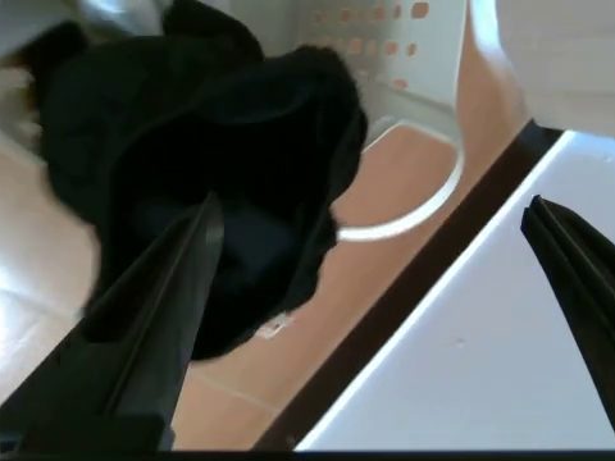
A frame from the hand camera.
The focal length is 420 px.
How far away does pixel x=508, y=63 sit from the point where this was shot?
79.3 centimetres, roughly.
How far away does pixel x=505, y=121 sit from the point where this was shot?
83.0 centimetres, roughly.
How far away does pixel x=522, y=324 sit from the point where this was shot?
64.7 centimetres, roughly.
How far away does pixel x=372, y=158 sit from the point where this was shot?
73.7 centimetres, roughly.
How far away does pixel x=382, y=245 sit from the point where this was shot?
80.1 centimetres, roughly.
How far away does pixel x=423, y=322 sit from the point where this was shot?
78.7 centimetres, roughly.
